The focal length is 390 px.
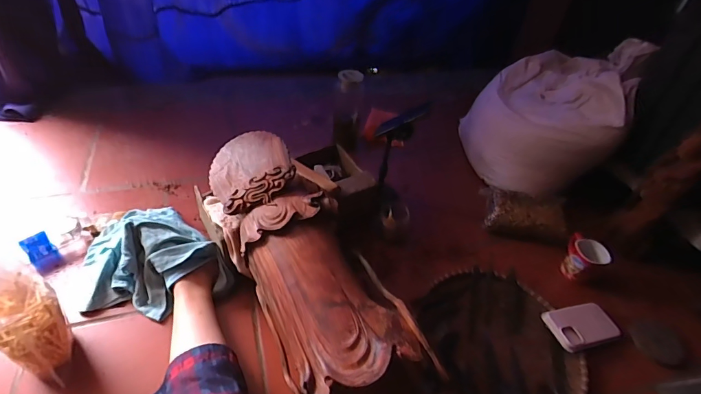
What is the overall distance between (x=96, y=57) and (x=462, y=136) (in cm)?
151.5

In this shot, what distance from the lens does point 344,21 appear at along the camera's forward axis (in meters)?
1.833

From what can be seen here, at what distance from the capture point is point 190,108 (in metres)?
1.379

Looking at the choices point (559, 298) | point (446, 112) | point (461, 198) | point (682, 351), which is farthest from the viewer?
point (446, 112)

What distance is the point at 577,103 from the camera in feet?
3.662

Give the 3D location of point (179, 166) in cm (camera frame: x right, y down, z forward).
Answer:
(-49.1, -8.8, 112.2)

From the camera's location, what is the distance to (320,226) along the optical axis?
2.342 feet

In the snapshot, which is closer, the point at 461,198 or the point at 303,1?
the point at 461,198

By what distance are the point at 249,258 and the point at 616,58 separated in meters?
1.228

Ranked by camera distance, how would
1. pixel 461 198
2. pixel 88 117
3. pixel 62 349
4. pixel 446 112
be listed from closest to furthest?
pixel 62 349
pixel 461 198
pixel 88 117
pixel 446 112

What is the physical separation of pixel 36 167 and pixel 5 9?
0.536 m

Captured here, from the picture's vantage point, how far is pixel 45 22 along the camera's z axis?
4.448ft

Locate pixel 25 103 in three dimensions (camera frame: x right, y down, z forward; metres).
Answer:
(-1.033, -0.298, 1.239)

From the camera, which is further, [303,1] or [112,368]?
[303,1]

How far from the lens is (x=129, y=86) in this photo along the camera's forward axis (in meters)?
1.474

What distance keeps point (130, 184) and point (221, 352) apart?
618mm

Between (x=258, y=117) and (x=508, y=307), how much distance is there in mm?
996

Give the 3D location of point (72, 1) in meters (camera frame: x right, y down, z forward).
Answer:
(-0.993, -0.699, 1.394)

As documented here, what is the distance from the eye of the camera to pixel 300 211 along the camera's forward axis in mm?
716

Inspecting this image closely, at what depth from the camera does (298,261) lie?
0.658m

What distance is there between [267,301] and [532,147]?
0.803 meters

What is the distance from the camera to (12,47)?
1230 millimetres

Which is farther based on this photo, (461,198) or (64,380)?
(461,198)
